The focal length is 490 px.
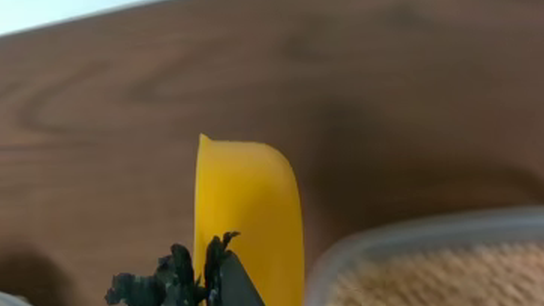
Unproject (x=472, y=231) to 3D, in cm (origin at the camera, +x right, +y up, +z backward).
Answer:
(9.9, -3.9, -27.1)

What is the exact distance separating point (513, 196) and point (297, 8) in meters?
0.23

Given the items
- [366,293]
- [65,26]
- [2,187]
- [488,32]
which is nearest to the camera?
[366,293]

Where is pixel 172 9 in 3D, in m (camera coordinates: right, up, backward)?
(-0.096, 0.137, -0.453)

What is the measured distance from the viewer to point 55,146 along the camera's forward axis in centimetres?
39.2

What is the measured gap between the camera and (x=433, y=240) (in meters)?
0.27

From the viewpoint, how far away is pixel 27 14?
43.7cm

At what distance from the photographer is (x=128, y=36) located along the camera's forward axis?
17.35 inches

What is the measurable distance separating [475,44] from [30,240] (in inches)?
15.03

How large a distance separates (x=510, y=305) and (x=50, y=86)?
37.9cm

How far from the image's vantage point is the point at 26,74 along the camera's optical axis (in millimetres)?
429

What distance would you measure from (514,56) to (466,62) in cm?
3.5

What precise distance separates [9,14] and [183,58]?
181 millimetres

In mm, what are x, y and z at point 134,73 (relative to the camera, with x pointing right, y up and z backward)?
(-123, 71, -422)

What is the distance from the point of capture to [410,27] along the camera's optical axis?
0.42m

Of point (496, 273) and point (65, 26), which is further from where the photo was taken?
point (65, 26)

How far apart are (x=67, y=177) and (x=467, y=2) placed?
0.36 m

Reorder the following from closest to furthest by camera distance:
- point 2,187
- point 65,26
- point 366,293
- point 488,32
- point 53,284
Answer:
point 366,293 < point 53,284 < point 2,187 < point 488,32 < point 65,26

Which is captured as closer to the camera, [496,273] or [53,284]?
[496,273]

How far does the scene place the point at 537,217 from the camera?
0.888ft

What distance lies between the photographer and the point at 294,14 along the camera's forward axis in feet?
1.44

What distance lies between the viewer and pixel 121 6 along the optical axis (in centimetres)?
45.6

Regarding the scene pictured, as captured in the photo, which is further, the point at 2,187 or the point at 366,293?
the point at 2,187
